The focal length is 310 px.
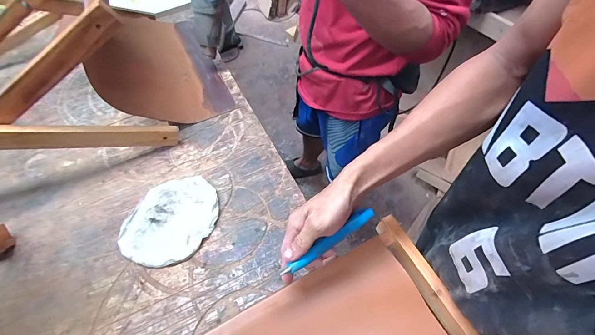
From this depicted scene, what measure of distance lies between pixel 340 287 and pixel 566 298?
248 mm

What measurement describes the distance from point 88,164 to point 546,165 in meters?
0.734

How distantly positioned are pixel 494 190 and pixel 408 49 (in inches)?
12.46

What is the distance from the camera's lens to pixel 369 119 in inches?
30.34

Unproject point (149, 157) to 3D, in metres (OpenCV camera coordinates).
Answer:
(-0.302, -0.021, 0.625)

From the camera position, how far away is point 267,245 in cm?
49.2

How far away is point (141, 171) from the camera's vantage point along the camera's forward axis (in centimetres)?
60.2

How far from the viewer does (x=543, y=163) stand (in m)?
0.236

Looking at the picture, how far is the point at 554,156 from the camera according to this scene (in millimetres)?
227

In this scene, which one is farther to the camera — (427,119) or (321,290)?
(321,290)

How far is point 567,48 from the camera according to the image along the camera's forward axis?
0.212m

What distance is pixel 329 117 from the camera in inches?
31.81

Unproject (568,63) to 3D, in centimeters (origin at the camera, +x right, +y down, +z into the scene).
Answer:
(18.6, -7.1, 21.1)

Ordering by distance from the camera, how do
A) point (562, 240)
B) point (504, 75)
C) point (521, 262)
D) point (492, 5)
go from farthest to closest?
point (492, 5) > point (504, 75) > point (521, 262) > point (562, 240)

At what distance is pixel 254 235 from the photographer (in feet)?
1.654

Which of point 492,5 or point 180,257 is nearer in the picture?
point 180,257

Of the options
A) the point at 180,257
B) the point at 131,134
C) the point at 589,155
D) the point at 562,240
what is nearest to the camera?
the point at 589,155

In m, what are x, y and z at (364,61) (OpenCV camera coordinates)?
(0.143, -0.228, 0.661)

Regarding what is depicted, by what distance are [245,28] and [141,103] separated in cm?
199.3

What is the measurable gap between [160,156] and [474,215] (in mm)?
560

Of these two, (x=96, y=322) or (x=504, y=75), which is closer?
(x=504, y=75)

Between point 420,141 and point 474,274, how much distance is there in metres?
0.157

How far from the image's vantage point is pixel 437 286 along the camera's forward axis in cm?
42.5
